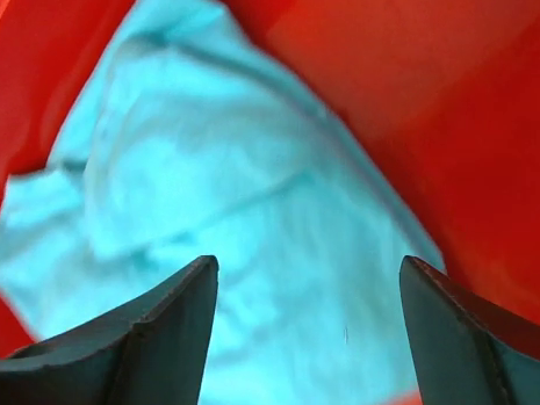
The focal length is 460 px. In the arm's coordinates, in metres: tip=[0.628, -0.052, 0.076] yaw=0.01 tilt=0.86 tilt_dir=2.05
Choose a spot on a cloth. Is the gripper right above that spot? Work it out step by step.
Cloth: at (195, 149)
Going straight down, the gripper lands at: (344, 249)
Gap right in the image ≈ -0.062 m
Gap up in the image ≈ 0.040 m
Image right, in the arm's axes = (cos(yaw), sin(yaw)) = (cos(0.01), sin(0.01)) = (1.000, 0.010)
Image up, in the arm's axes = (-sin(yaw), cos(yaw)) = (-0.010, 1.000)
Move = gap right · image right + gap up · image up = -0.062 · (1.000, 0.010) + 0.040 · (-0.010, 1.000) = (-0.062, 0.039) m
Target = tip + move = (0.628, -0.052) + (-0.062, 0.039) = (0.566, -0.013) m
Distance to move = √((-0.062)² + 0.039²) = 0.073 m
Lined up (within 0.02 m)? 0.073 ≥ 0.02, so no
